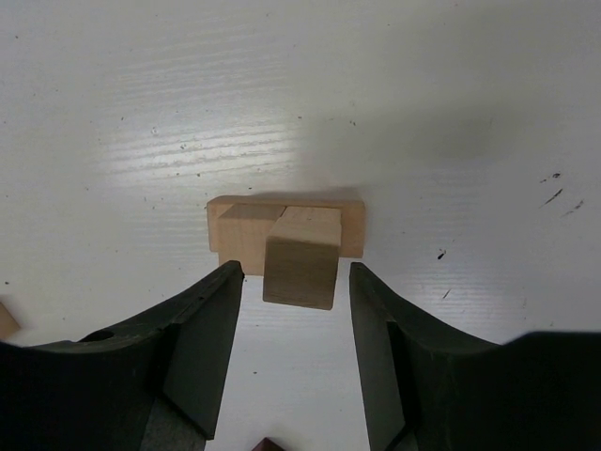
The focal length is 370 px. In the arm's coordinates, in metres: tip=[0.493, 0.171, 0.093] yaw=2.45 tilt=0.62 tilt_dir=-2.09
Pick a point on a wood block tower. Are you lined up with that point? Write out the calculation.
Wood block tower: pixel (285, 230)
Going straight down, the gripper lands at: (294, 270)
Offset right in the image: about -0.005 m
Offset up in the image: about 0.014 m
Image right, in the arm's axes = (cos(yaw), sin(yaw)) = (cos(2.45), sin(2.45)) = (-0.770, 0.638)
Image up, in the arm's axes = (-sin(yaw), cos(yaw)) = (-0.638, -0.770)
Move = offset right * image right + offset up * image up = -0.005 * (-0.770, 0.638) + 0.014 * (-0.638, -0.770) = (-0.005, -0.014) m
Goal = tip + move = (0.493, 0.171) + (-0.005, -0.014) = (0.488, 0.157) m
Length of the move = sqrt((-0.005)^2 + (-0.014)^2) = 0.015 m
Lined up (within 0.02 m)? 0.015 < 0.02, so yes
